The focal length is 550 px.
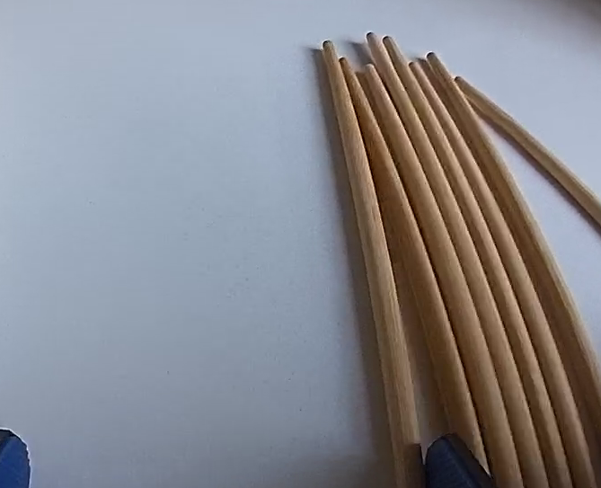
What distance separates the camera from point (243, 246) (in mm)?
151

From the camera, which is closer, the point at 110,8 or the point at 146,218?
the point at 146,218

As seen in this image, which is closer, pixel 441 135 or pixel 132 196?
pixel 132 196

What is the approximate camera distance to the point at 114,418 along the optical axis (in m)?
0.118

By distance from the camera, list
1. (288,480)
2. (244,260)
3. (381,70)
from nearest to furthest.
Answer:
1. (288,480)
2. (244,260)
3. (381,70)

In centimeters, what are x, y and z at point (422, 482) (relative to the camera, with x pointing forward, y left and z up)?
(11.7, -2.9, -5.4)

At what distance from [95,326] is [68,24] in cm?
14.8

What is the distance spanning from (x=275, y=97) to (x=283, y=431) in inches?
4.63

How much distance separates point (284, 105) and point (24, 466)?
14.1cm

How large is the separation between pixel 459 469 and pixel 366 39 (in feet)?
0.588

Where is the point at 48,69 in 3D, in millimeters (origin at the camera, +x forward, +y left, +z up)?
(189, 94, 69)

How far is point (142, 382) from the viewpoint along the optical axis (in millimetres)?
124

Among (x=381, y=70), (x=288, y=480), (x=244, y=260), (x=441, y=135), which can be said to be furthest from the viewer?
(x=381, y=70)

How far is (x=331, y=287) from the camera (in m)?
0.147

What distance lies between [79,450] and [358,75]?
160 mm

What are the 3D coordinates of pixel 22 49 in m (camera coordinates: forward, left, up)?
(0.197, 0.111, 0.083)

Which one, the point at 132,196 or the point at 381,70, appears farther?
the point at 381,70

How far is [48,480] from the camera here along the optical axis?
0.106 meters

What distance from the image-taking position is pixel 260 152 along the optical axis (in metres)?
0.174

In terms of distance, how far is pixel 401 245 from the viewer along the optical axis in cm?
15.7

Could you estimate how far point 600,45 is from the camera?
0.872 ft

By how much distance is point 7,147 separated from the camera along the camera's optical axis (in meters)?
0.164
